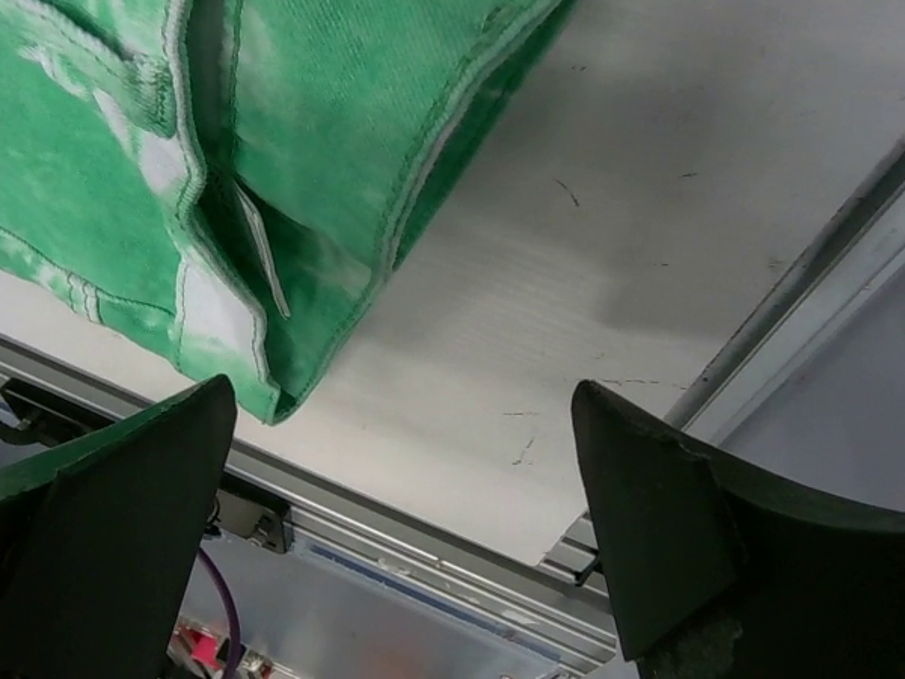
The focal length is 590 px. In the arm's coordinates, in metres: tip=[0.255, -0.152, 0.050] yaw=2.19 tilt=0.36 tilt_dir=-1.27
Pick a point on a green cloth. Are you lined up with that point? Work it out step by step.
Green cloth: at (217, 175)
Spot straight below the gripper: (450, 296)
Error right in the picture ≈ -0.041 m
Error up in the picture ≈ 0.053 m
Picture right, in the arm's axes = (cos(yaw), sin(yaw)) = (cos(2.19), sin(2.19)) = (-0.580, 0.814)
Picture up, in the arm's axes = (-sin(yaw), cos(yaw)) = (-0.814, -0.580)
Move = error right · picture right + error up · picture up = -0.041 · (-0.580, 0.814) + 0.053 · (-0.814, -0.580) = (-0.019, -0.064) m
New position = tip + move = (0.255, -0.152) + (-0.019, -0.064) = (0.236, -0.216) m
Length of the move = √((-0.019)² + (-0.064)²) = 0.067 m
Lined up (within 0.02 m)? 0.067 ≥ 0.02, so no
